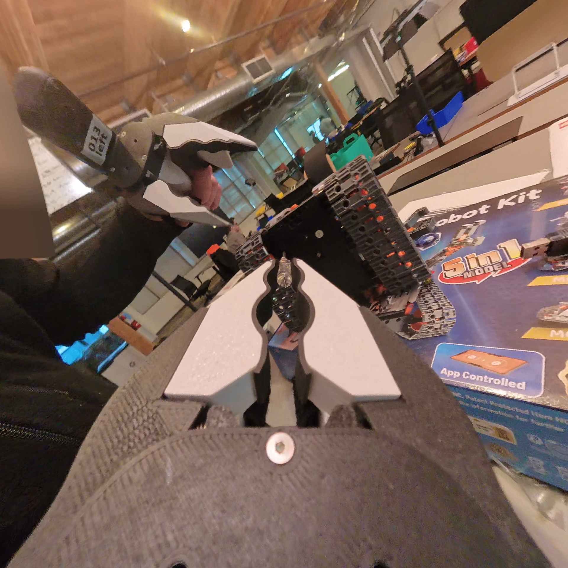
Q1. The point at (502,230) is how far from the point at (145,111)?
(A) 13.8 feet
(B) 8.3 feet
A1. (A)

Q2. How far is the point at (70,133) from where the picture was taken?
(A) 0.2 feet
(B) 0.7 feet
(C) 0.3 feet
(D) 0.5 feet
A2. (B)

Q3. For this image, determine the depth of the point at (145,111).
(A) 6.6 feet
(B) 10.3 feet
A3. (B)

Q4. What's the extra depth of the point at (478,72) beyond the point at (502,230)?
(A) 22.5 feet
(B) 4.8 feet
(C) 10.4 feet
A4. (C)

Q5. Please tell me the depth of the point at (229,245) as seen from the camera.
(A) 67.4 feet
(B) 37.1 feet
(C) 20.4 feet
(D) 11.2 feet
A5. (D)

